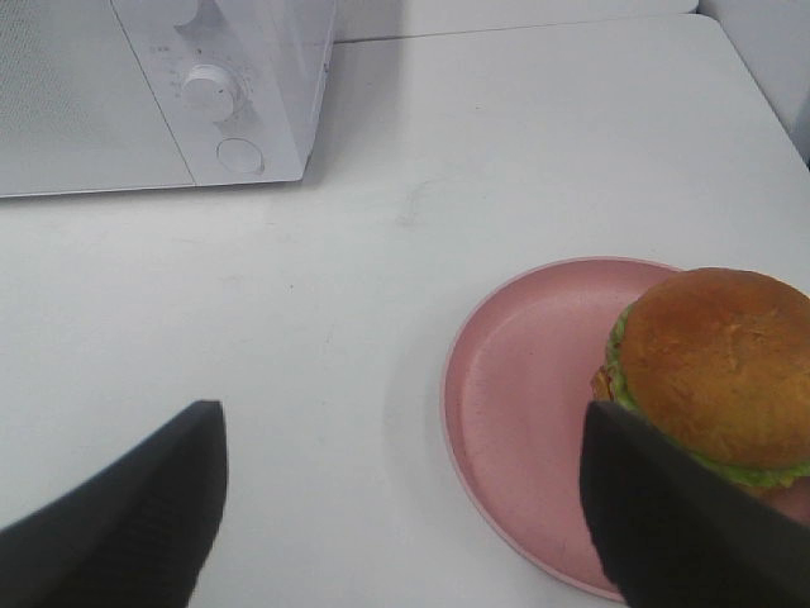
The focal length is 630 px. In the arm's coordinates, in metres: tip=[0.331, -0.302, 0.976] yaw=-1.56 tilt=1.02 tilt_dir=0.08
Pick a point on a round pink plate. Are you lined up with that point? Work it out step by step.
Round pink plate: at (519, 380)
Spot straight below the gripper: below the image
Offset right in the image ≈ 0.052 m
Offset up in the image ≈ 0.140 m
Image right, in the arm's axes = (cos(yaw), sin(yaw)) = (cos(-1.56), sin(-1.56)) = (0.011, -1.000)
Image up, in the arm's axes = (-sin(yaw), cos(yaw)) = (1.000, 0.011)
Move = offset right × image right + offset up × image up = 0.052 × (0.011, -1.000) + 0.140 × (1.000, 0.011) = (0.141, -0.050) m
New position = tip + move = (0.331, -0.302) + (0.141, -0.050) = (0.472, -0.352) m
Distance to move = √(0.141² + (-0.050)²) = 0.150 m
Lined up (within 0.02 m)? 0.150 ≥ 0.02, so no
